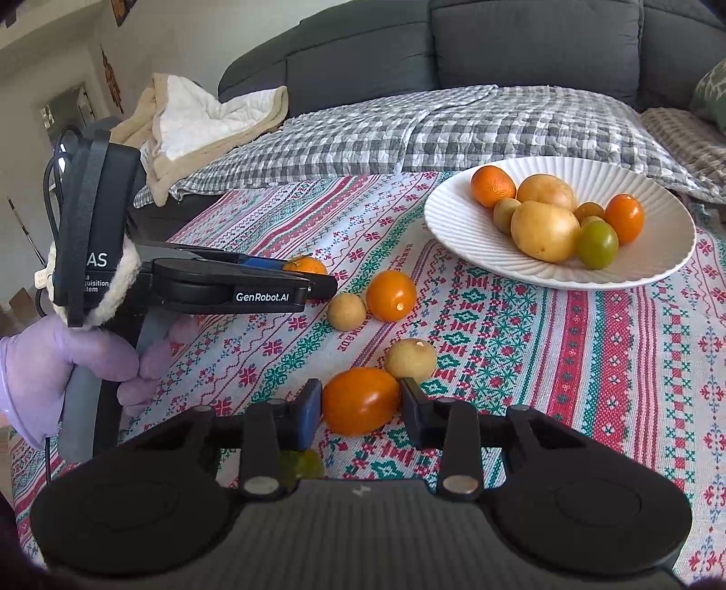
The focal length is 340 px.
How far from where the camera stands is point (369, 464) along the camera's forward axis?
14.7 cm

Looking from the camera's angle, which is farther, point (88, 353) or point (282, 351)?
point (282, 351)

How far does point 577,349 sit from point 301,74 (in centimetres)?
124.9

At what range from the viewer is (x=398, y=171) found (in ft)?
1.367

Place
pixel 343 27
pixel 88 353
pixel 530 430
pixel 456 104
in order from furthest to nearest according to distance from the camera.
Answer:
pixel 343 27 → pixel 456 104 → pixel 88 353 → pixel 530 430

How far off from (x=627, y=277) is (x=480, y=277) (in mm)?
100

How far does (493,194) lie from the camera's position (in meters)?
0.238

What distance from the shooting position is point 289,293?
0.180 metres

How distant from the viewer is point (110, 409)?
0.150 m

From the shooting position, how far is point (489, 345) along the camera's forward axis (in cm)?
18.2

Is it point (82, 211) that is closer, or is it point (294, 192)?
point (82, 211)

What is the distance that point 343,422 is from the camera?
134mm

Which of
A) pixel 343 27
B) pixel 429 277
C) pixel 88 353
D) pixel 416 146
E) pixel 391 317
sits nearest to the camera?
pixel 88 353

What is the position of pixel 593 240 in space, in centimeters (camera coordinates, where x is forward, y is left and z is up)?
(16.3, -13.9, 4.0)

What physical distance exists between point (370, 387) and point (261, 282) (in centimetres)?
7.5

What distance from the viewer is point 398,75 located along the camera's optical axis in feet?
2.659

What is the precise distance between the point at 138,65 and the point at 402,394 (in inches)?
130.27

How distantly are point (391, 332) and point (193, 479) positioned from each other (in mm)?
171

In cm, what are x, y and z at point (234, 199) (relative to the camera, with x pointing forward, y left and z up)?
(58.9, 23.9, 20.6)

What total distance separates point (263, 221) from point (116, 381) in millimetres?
314

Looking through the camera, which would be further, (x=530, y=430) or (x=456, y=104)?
(x=456, y=104)

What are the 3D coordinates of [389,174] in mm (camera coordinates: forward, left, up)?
(423, -38, 178)

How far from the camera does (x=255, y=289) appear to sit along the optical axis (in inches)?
6.32
